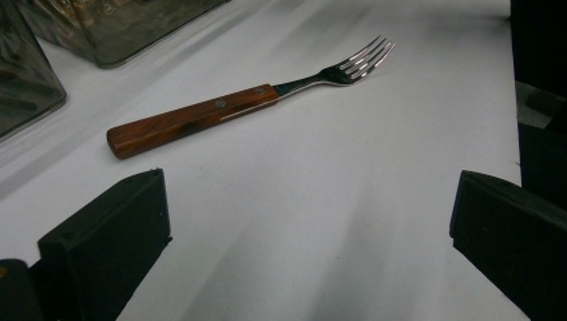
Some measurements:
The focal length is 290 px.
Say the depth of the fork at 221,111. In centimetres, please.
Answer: About 16.8 cm
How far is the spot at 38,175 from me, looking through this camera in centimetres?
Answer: About 13.9 cm
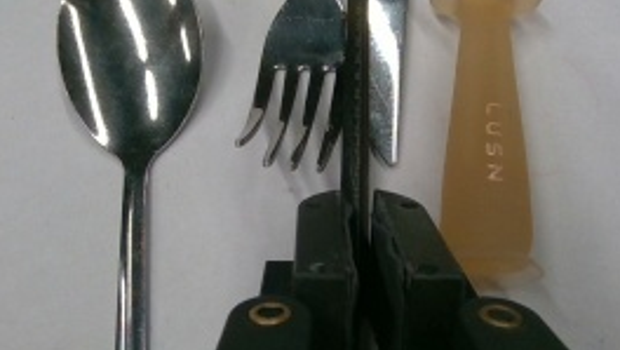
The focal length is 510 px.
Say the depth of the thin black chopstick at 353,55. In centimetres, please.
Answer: About 13.0 cm
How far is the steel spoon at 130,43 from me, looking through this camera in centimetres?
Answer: About 12.3 cm
